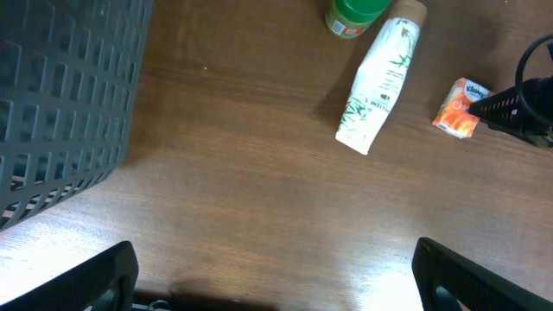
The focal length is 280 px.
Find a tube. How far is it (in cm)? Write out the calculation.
Position in the image: (381, 76)
Edge pixels: (360, 66), (403, 82)
Size in the image = sqrt((403 - 360)^2 + (82 - 66)^2) = 46 px
Real size ≈ 6.3 cm
Depth = focal length * real size / size in the image = 280 * 6.3 / 46 = 38.3 cm
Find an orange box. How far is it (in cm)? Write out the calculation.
Position in the image: (455, 121)
Edge pixels: (450, 133), (475, 82)
Size in the image = sqrt((475 - 450)^2 + (133 - 82)^2) = 57 px
Real size ≈ 7.9 cm
Depth = focal length * real size / size in the image = 280 * 7.9 / 57 = 38.8 cm
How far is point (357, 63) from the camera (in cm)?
41.8
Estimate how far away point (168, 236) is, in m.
0.419
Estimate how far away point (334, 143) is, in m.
0.423
